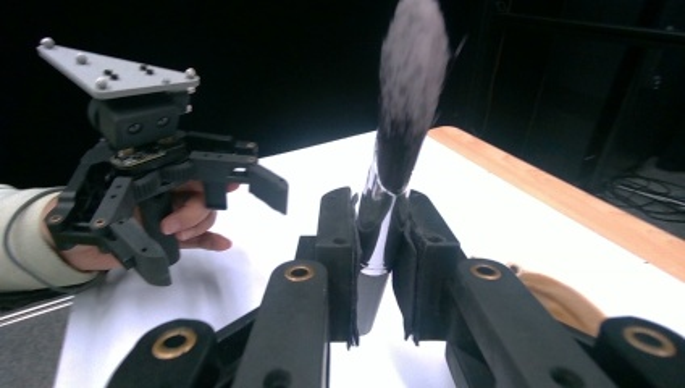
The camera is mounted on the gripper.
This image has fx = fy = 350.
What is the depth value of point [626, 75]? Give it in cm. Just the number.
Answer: 118
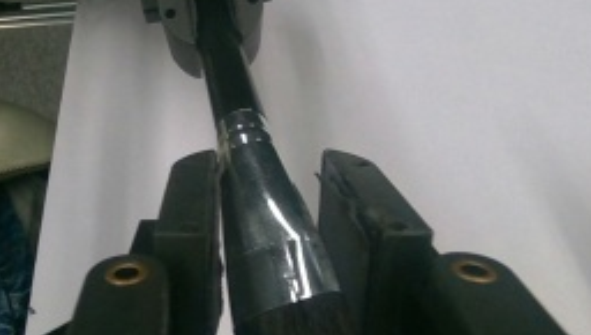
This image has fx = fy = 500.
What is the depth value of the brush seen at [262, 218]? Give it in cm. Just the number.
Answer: 8
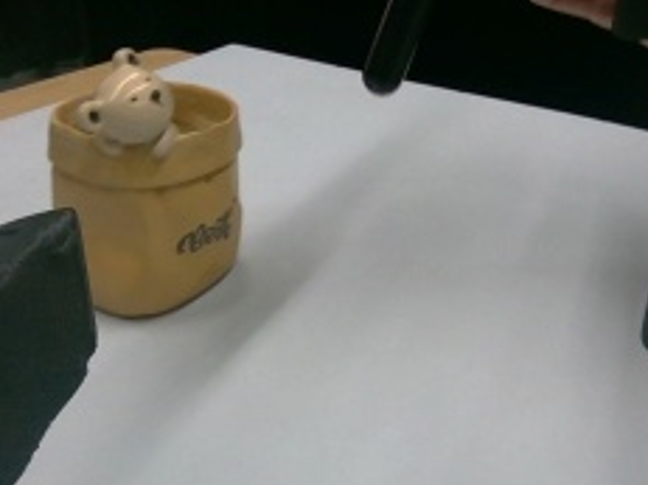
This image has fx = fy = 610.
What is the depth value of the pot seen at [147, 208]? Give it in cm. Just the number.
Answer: 23
